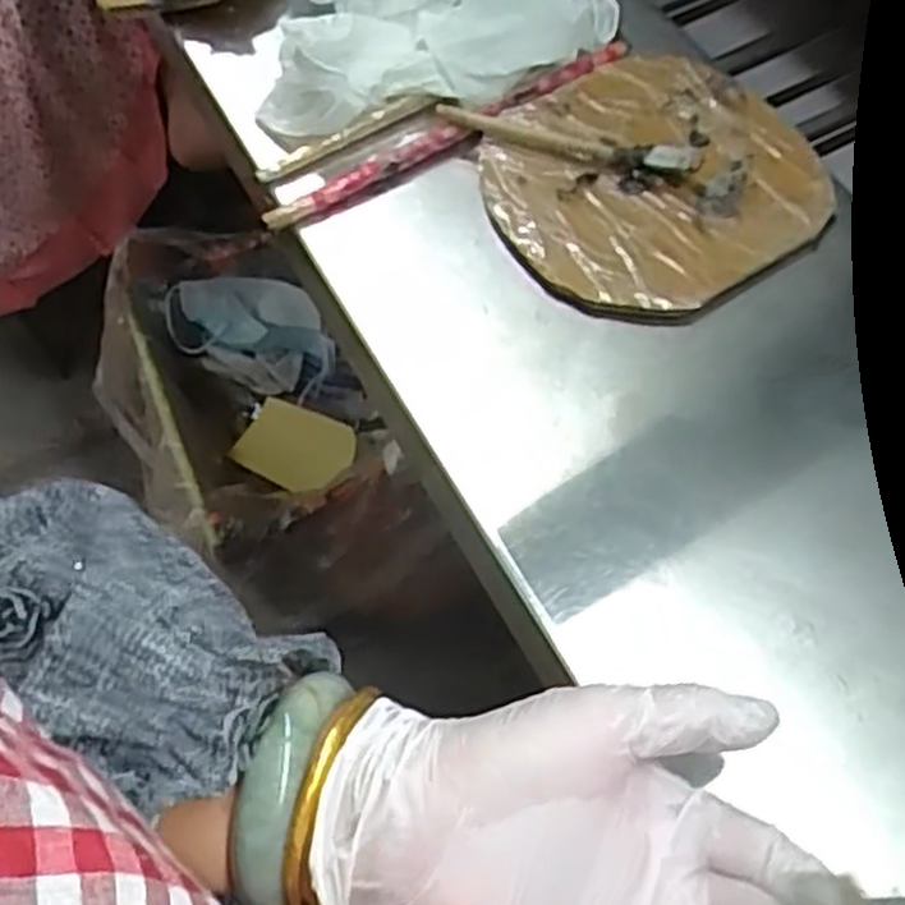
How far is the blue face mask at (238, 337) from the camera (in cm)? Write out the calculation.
Opposite edges: (165, 324), (334, 346)
Real size: about 16.6 cm
Apparent size = sqrt((334 - 165)^2 + (346 - 324)^2) = 170 px
Focal length: about 950 px
Distance = focal length * real size / apparent size = 950 * 16.6 / 170 = 92.8 cm
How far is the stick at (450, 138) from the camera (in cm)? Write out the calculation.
Opposite edges: (268, 225), (619, 40)
Real size: about 20.0 cm
Apparent size = sqrt((619 - 268)^2 + (225 - 40)^2) = 397 px
Distance = focal length * real size / apparent size = 950 * 20.0 / 397 = 47.9 cm
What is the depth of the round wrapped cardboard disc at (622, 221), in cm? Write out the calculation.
Opposite edges: (519, 263), (771, 107)
Real size: about 14.3 cm
Apparent size = sqrt((771 - 519)^2 + (263 - 107)^2) = 296 px
Distance = focal length * real size / apparent size = 950 * 14.3 / 296 = 45.9 cm
